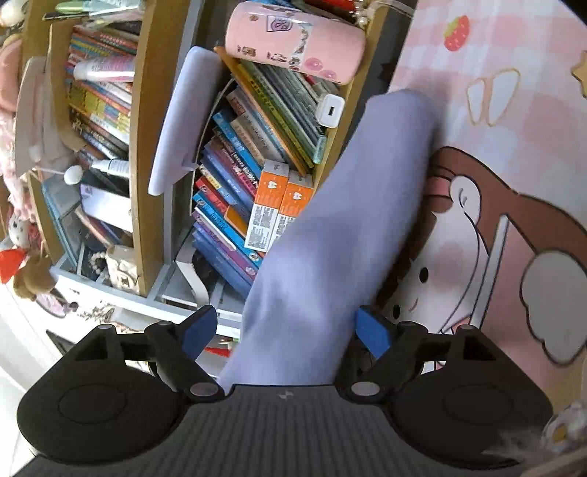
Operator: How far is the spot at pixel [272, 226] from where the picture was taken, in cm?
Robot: 43.9 centimeters.
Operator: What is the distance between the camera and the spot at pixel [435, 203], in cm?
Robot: 16.0 centimeters.
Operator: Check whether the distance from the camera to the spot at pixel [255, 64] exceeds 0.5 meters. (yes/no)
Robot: No.
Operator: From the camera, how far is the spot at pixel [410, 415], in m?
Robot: 0.045 meters.
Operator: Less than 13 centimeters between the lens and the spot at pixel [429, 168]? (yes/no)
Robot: No.
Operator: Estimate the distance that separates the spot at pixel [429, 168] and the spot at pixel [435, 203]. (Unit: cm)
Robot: 3.1 centimeters.
